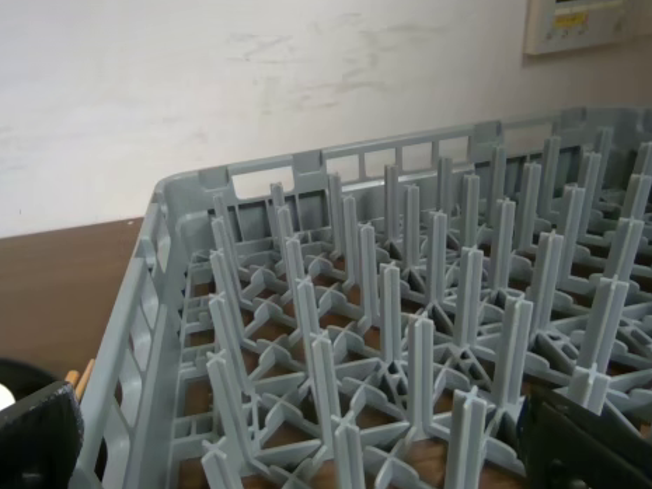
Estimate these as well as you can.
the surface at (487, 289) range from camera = 15.3 inches
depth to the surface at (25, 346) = 15.5 inches
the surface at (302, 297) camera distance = 11.0 inches
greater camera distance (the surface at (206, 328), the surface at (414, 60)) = The surface at (414, 60)
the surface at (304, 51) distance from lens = 21.7 inches
